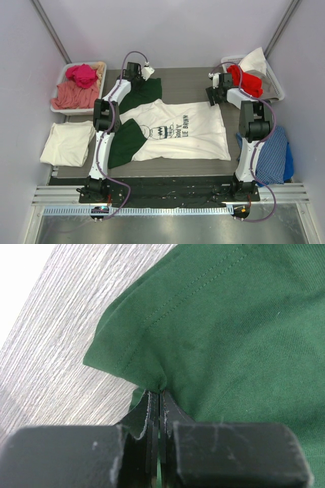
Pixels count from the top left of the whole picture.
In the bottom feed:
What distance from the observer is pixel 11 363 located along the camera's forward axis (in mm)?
216

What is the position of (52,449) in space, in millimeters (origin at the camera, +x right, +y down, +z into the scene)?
(-18, 13, 31)

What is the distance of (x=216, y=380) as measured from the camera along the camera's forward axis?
0.143 metres

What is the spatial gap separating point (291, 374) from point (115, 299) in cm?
13.6

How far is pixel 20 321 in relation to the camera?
0.655ft

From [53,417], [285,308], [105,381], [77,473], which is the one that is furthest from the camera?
[53,417]

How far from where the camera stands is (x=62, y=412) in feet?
0.660

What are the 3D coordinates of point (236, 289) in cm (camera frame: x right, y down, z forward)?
(4.8, -5.1, 12.9)

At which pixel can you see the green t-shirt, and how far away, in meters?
(228, 320), 0.134 meters

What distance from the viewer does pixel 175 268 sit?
13.7cm

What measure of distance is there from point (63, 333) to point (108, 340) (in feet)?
0.188

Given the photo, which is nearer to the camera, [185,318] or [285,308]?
[285,308]

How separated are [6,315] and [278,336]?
0.829 ft

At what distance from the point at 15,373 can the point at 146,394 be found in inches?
7.04

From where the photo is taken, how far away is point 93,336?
0.171 metres

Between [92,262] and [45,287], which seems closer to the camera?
[92,262]

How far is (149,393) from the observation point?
0.127 meters

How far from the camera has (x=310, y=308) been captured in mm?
117
